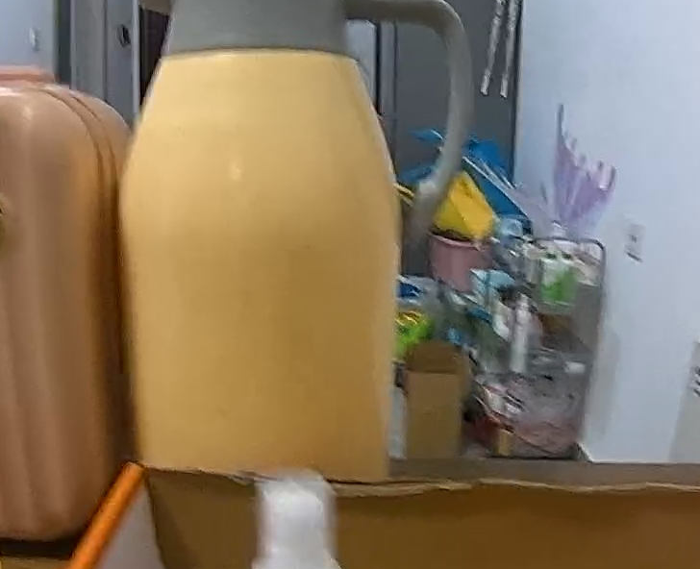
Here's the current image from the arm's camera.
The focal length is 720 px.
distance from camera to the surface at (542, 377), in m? Depth: 1.98 meters.
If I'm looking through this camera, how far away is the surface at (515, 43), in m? Depth: 2.75 meters.
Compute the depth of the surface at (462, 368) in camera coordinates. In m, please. It's roughly 2.09 meters from the lens.
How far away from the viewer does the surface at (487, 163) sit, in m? I'd estimate 2.44 meters.
